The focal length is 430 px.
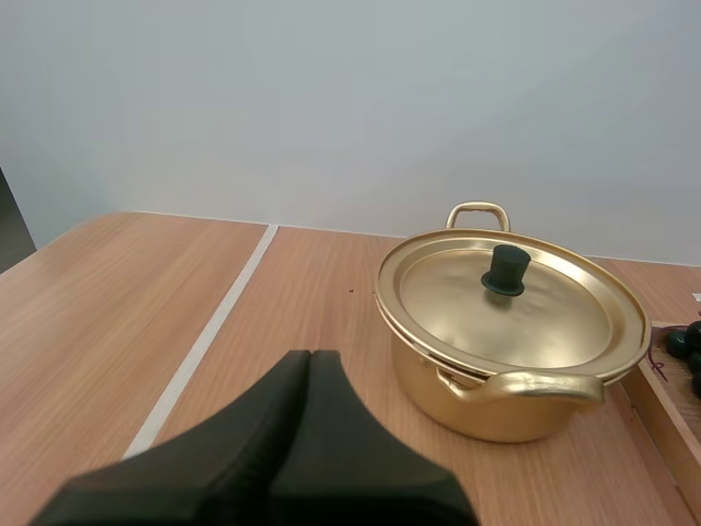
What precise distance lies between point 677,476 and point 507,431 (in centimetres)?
10.1

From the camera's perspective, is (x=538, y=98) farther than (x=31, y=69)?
No

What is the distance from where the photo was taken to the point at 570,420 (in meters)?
0.283

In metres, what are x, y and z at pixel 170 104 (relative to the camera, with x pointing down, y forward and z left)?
(-0.166, 0.447, 0.199)

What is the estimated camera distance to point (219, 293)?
38.5 cm

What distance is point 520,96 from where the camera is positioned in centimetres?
40.6

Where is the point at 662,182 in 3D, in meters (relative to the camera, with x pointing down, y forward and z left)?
(-0.082, 0.432, -0.311)

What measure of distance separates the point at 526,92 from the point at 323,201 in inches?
9.27

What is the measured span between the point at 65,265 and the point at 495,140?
0.444 meters

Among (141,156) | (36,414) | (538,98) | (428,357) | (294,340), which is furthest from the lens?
(141,156)

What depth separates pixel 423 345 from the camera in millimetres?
231

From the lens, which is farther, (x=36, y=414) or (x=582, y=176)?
(x=582, y=176)

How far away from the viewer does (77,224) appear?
0.505 m

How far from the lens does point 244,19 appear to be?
396mm

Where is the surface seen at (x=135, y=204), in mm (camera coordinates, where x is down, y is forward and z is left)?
(-70, 518, 273)

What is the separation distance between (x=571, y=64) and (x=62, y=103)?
0.521m

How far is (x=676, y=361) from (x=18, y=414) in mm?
461

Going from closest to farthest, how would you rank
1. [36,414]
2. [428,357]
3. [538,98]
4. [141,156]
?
[428,357] → [36,414] → [538,98] → [141,156]

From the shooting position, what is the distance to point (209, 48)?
41.3 cm

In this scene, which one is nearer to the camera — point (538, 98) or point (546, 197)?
point (538, 98)

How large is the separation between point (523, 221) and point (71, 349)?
1.443ft

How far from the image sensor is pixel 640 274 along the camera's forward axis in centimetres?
45.4

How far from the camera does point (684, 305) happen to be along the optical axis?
0.408 metres
